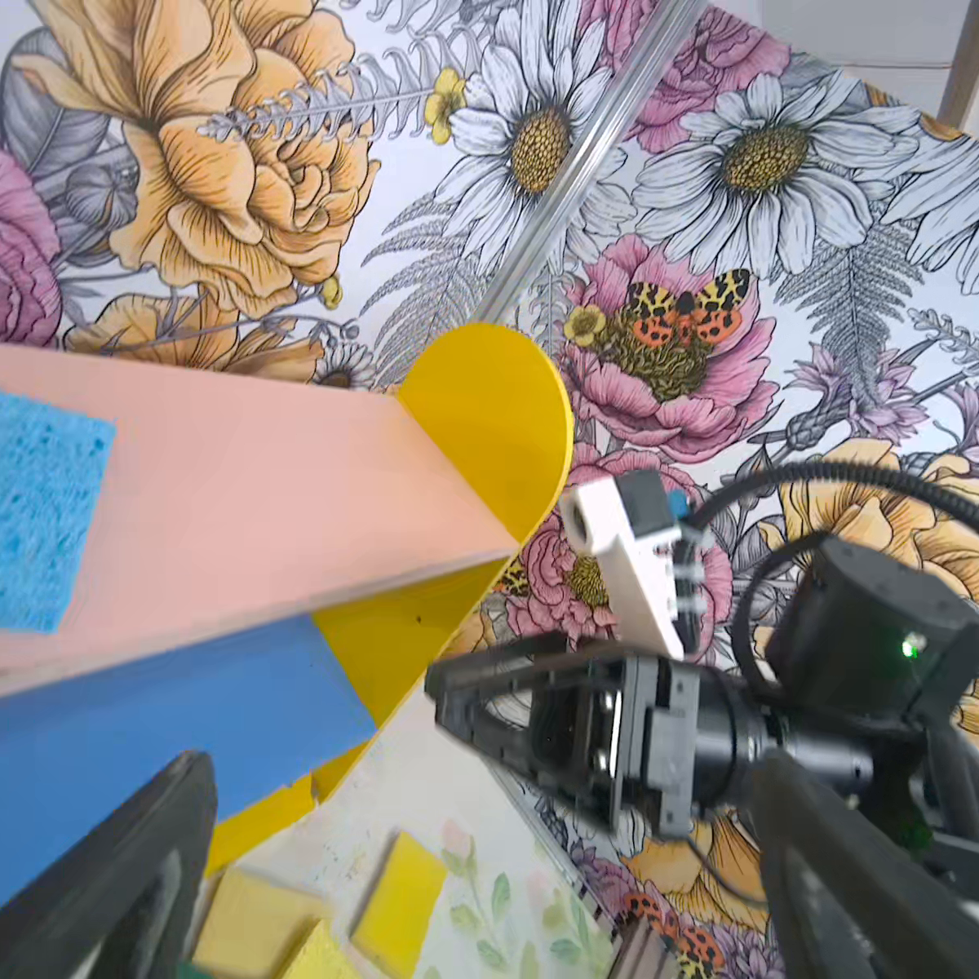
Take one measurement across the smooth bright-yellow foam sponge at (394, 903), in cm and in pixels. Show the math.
Physical span ~ 6.9 cm
Edges: (372, 894), (429, 919)
Span in the image = sqrt((429 - 372)**2 + (919 - 894)**2) = 62 px
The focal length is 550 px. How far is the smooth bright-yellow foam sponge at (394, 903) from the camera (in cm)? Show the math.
Depth = focal length * physical span / span in the image = 550 * 6.9 / 62 = 61.2 cm
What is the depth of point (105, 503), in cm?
27.3
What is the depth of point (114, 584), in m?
0.242
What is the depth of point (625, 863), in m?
0.810
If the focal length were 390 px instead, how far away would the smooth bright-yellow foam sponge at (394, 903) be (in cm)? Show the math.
Depth = focal length * physical span / span in the image = 390 * 6.9 / 62 = 43.4 cm
